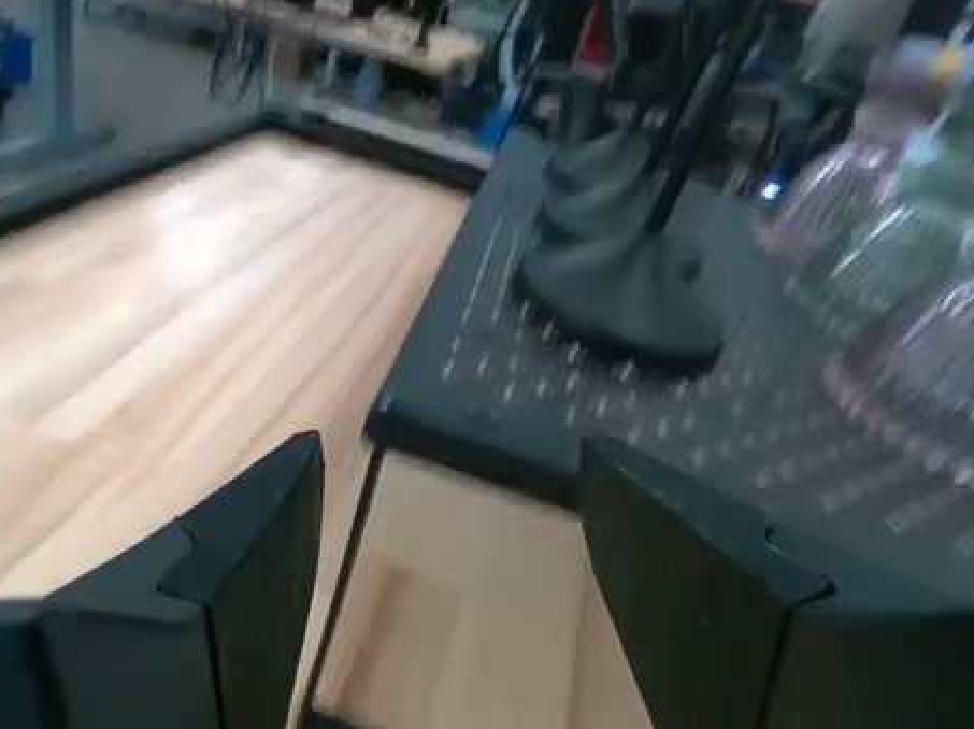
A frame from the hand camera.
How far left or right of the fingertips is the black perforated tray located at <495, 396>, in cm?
Roughly 1.4 cm right for the black perforated tray located at <495, 396>.

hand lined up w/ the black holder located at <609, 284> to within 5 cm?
no

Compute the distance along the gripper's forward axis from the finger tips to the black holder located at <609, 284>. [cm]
13.0 cm from the fingertips.

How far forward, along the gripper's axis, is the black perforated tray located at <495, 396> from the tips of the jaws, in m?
About 0.053 m, forward only.

